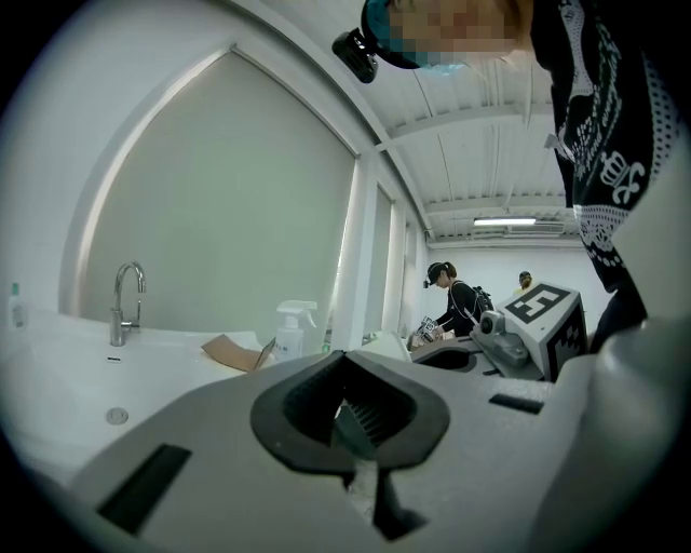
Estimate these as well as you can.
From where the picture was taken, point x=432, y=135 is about 62.5 in away.
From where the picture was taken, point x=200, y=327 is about 24.2 in away.
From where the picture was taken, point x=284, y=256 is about 41.2 in away.
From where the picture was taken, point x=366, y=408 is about 2.9 in away.
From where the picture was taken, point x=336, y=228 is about 59.2 in away.
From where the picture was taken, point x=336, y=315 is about 56.7 in away.
